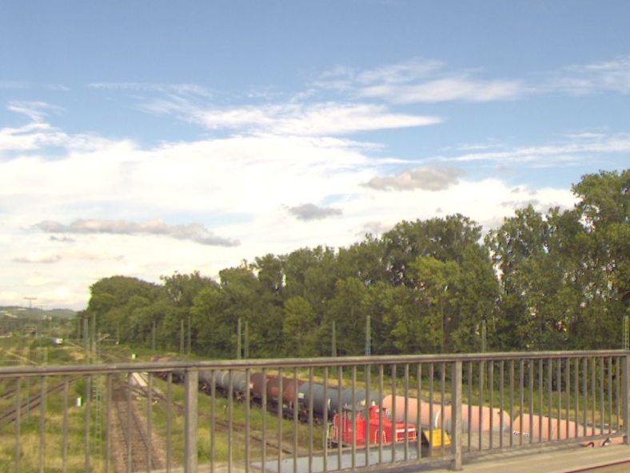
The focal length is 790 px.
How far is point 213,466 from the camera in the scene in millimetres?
57723

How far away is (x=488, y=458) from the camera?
50399mm

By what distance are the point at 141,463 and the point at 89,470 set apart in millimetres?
8409

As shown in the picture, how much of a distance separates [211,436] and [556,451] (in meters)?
33.9

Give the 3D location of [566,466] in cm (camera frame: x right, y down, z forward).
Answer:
(1617, 1414, 4876)

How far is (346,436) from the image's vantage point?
59.3m

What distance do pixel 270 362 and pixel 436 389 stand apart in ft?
5.43

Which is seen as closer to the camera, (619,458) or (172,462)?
(619,458)

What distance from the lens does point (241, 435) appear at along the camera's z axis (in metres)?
72.9

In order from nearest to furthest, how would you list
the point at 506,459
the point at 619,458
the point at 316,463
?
the point at 619,458 → the point at 506,459 → the point at 316,463

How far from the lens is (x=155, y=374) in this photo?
17.2 feet

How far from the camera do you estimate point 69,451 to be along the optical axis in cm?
6078

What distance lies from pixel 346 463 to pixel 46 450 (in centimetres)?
2272

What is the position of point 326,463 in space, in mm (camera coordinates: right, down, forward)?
(920, 15999, 57217)

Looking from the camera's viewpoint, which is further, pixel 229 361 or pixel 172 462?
pixel 172 462

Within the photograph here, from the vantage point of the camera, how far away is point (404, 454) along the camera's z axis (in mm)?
53995

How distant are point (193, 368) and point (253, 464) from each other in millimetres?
54321

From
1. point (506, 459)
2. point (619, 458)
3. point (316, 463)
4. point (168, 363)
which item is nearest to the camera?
point (168, 363)

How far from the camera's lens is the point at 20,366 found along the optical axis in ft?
15.4

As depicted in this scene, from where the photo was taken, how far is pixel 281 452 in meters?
63.7

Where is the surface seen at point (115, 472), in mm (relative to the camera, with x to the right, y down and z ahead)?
(-13609, 15581, 54812)

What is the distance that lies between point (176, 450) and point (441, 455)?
70.9ft

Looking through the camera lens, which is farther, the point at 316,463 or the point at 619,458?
the point at 316,463
